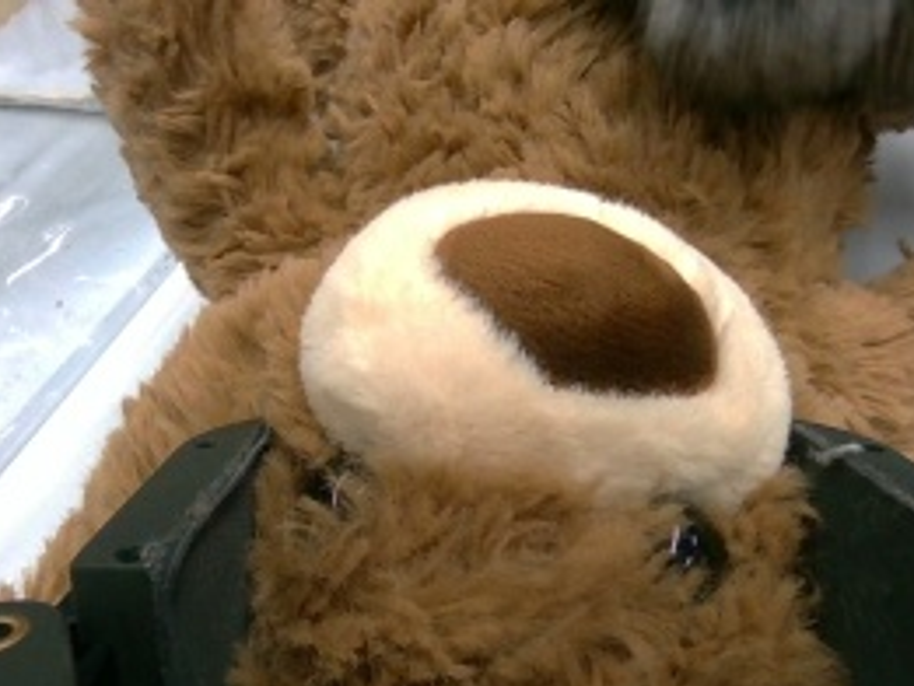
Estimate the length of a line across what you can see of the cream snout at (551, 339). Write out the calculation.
Physical size ~ 5.8 cm
Edge pixels: (317, 297), (786, 382)
Size in the image = sqrt((786 - 317)**2 + (382 - 297)**2) = 477 px
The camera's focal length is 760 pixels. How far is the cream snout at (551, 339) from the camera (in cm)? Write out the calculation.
Depth = focal length * physical size / size in the image = 760 * 5.8 / 477 = 9.2 cm
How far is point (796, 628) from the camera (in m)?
0.087
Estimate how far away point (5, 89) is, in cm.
35.6
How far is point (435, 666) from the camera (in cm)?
8.0
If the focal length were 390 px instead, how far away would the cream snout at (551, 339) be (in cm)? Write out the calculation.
Depth = focal length * physical size / size in the image = 390 * 5.8 / 477 = 4.7 cm
